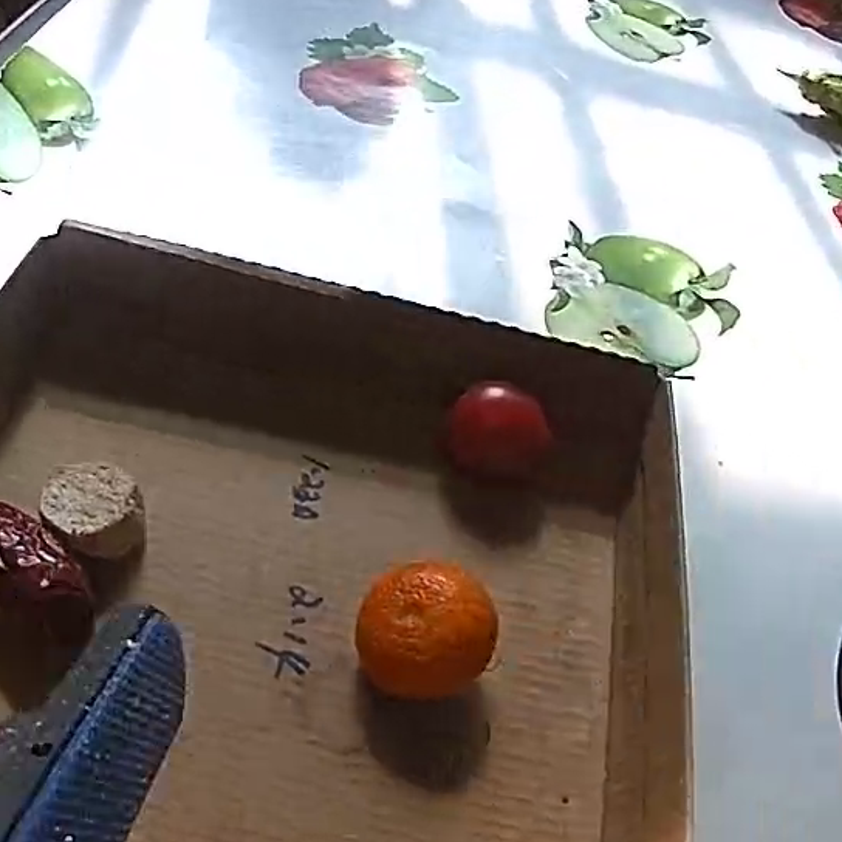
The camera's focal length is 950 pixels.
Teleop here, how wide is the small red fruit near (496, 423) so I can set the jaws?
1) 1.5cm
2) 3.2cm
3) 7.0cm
2
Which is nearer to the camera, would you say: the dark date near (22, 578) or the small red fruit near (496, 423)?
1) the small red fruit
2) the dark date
2
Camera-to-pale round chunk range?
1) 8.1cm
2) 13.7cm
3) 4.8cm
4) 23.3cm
4
